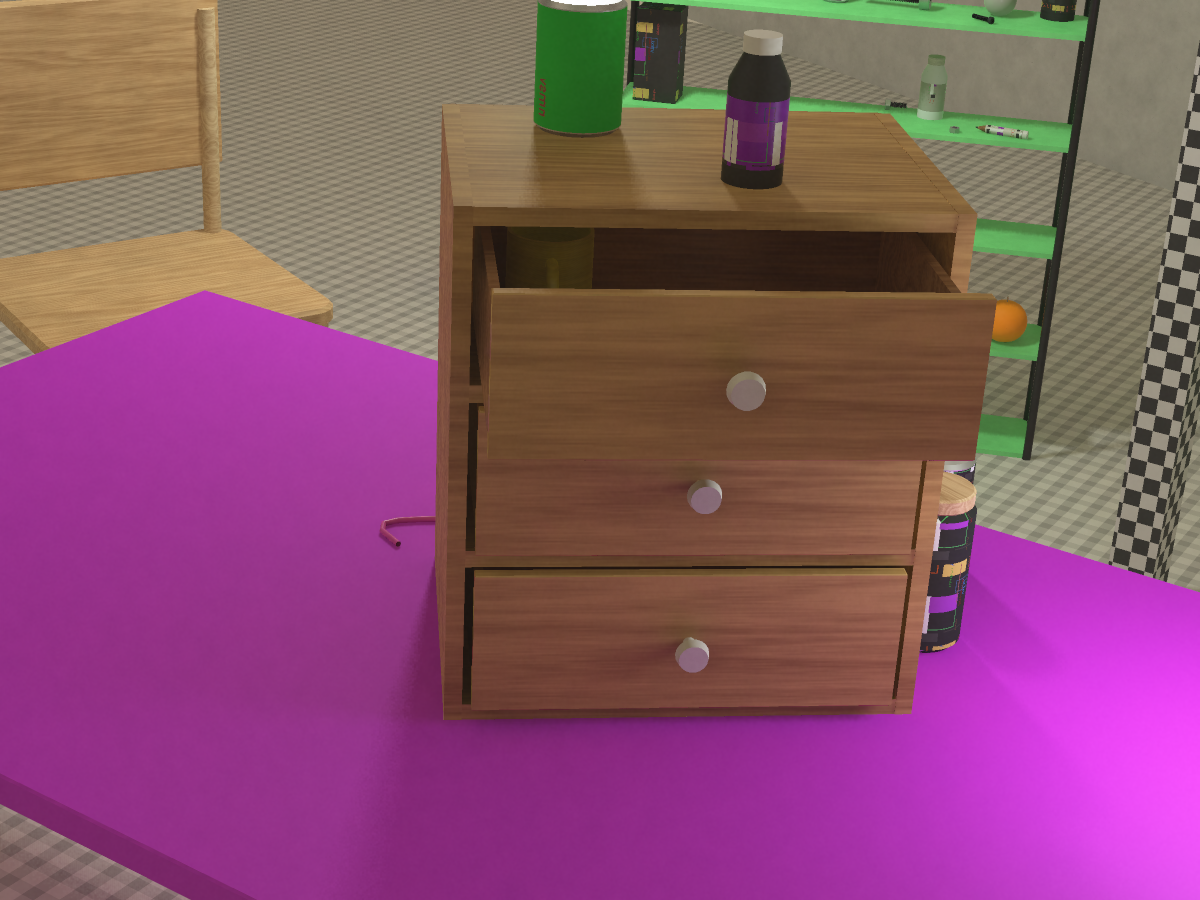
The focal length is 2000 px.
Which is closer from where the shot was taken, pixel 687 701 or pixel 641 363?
pixel 641 363

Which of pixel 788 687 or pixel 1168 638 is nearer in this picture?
pixel 788 687

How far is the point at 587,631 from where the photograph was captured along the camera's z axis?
1.626 meters

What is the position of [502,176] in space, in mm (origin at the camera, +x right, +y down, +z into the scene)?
(-76, -212, 1551)

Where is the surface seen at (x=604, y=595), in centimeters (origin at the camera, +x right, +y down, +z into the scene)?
(0.4, 11.7, 161.4)

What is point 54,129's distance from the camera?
3.020 m

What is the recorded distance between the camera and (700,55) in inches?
254.48

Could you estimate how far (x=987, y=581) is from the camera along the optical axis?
193.3 centimetres

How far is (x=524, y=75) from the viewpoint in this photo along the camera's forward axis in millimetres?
6114

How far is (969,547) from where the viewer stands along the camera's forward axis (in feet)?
5.803

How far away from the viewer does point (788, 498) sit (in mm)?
1594

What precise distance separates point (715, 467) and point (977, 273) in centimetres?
318.6

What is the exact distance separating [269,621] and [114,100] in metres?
1.503

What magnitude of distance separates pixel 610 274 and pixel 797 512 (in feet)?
0.845

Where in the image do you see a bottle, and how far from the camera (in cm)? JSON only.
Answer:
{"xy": [756, 114], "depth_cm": 152.8}

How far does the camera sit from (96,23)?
2.995 meters

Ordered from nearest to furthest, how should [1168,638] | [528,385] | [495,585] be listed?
[528,385] < [495,585] < [1168,638]

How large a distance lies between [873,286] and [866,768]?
0.406 m
